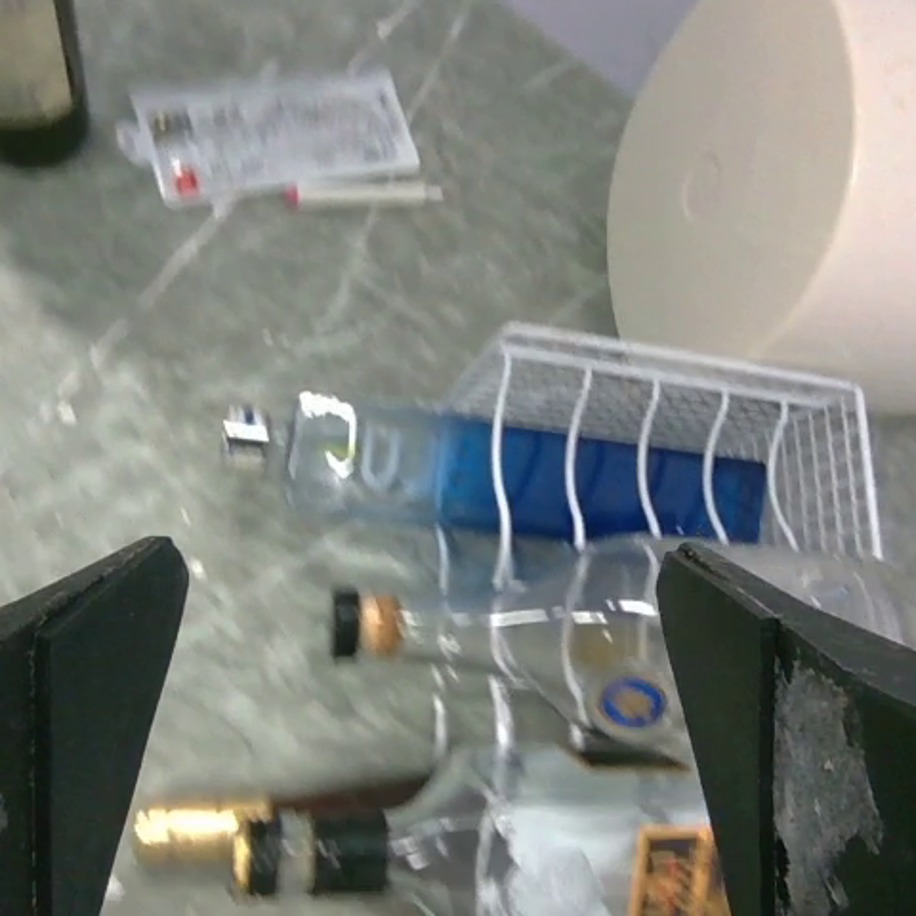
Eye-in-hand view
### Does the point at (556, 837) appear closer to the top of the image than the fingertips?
no

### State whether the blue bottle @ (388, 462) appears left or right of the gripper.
left

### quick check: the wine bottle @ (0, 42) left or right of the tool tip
left

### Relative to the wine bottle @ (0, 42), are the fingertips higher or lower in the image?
lower

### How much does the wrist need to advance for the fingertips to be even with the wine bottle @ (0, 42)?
31.6 centimetres

